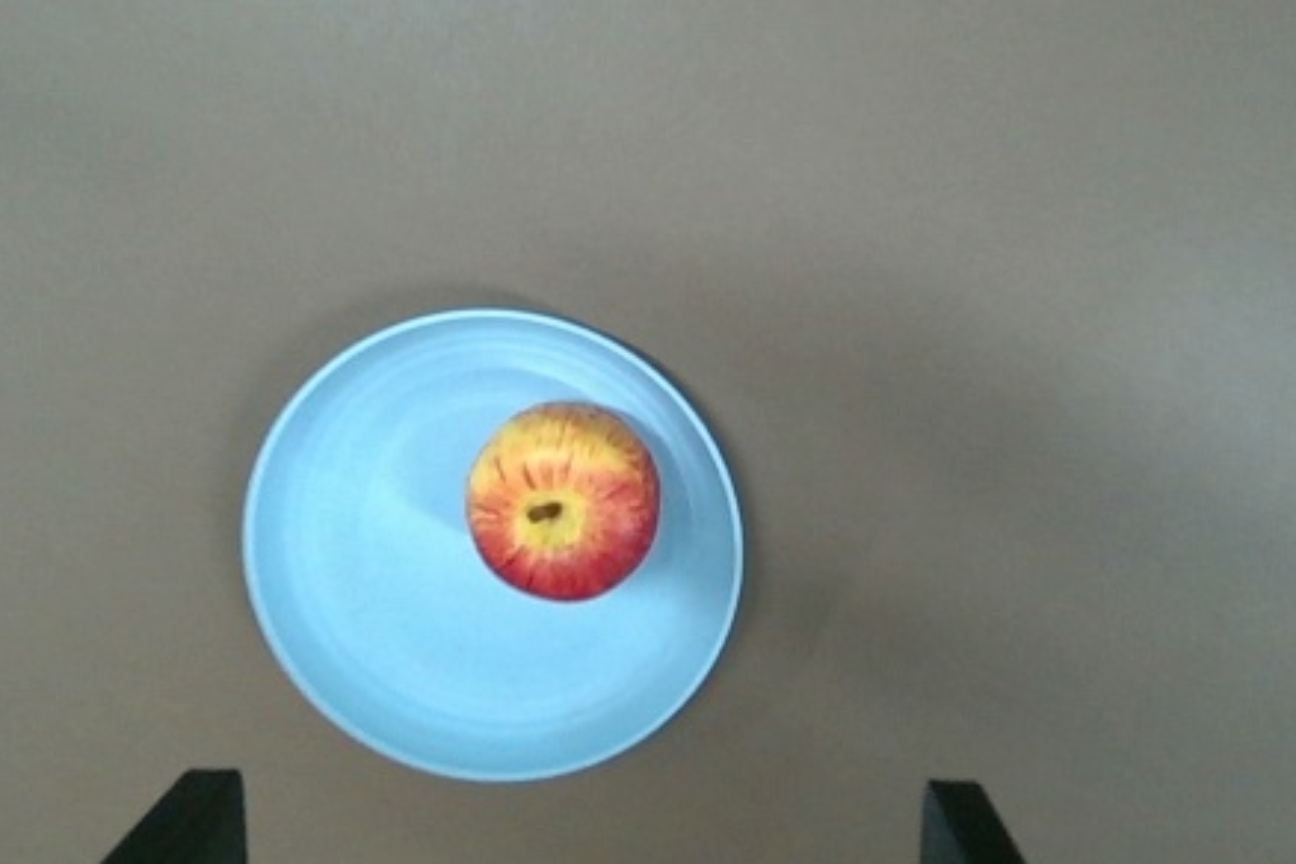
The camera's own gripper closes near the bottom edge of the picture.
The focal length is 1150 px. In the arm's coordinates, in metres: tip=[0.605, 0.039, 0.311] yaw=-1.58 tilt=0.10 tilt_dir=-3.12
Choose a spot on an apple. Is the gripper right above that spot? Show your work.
Apple: pixel (566, 486)
Spot straight below the gripper: (626, 446)
Error right in the picture ≈ -0.022 m
Error up in the picture ≈ -0.012 m
Picture right, in the arm's axes = (cos(yaw), sin(yaw)) = (cos(-1.58), sin(-1.58)) = (-0.009, -1.000)
Picture up, in the arm's axes = (-sin(yaw), cos(yaw)) = (1.000, -0.009)
Move = error right × picture right + error up × picture up = -0.022 × (-0.009, -1.000) + (-0.012) × (1.000, -0.009) = (-0.012, 0.022) m
Target = tip + move = (0.605, 0.039) + (-0.012, 0.022) = (0.593, 0.061) m
Length of the move = √((-0.012)² + 0.022²) = 0.025 m
Lined up (within 0.02 m)? 0.025 ≥ 0.02, so no
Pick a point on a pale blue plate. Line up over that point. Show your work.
Pale blue plate: pixel (466, 679)
Spot straight below the gripper: (626, 446)
Error right in the picture ≈ -0.073 m
Error up in the picture ≈ -0.111 m
Picture right, in the arm's axes = (cos(yaw), sin(yaw)) = (cos(-1.58), sin(-1.58)) = (-0.009, -1.000)
Picture up, in the arm's axes = (-sin(yaw), cos(yaw)) = (1.000, -0.009)
Move = error right × picture right + error up × picture up = -0.073 × (-0.009, -1.000) + (-0.111) × (1.000, -0.009) = (-0.110, 0.074) m
Target = tip + move = (0.605, 0.039) + (-0.110, 0.074) = (0.495, 0.113) m
Length of the move = √((-0.110)² + 0.074²) = 0.133 m
Already lined up (within 0.02 m)? 0.133 ≥ 0.02, so no
